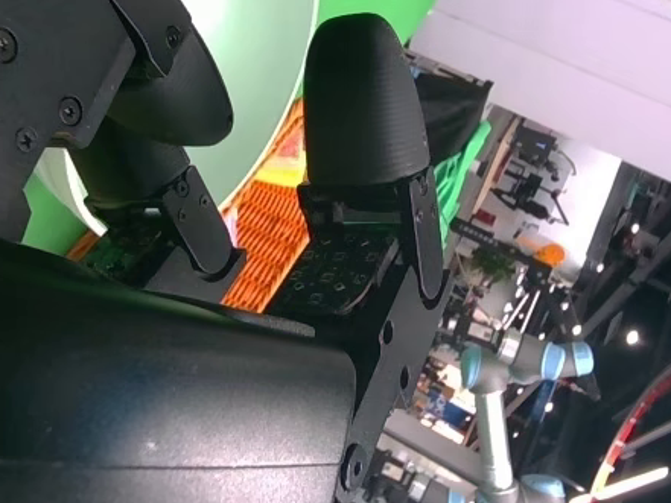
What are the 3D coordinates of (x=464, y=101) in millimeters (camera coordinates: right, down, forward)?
(278, -324, 1238)

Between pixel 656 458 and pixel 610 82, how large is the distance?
3.44 metres

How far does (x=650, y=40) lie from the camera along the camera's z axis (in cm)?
223.3

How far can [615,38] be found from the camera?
7.585 feet

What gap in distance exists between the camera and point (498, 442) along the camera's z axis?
155.5 cm

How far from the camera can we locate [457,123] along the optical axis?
123.1cm

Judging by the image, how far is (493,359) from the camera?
1311 mm

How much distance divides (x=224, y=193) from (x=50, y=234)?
0.12 metres

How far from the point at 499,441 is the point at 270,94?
1.39 metres

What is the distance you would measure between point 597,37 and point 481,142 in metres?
1.40

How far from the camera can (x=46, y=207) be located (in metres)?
0.39

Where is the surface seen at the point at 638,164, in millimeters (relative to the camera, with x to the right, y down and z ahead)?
(1417, -404, 2646)

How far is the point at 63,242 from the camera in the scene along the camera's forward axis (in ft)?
1.40

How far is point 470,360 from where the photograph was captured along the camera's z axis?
136.5 centimetres

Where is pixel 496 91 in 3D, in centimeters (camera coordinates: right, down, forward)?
(80.1, -79.4, 284.4)

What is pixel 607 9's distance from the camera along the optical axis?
225.2cm
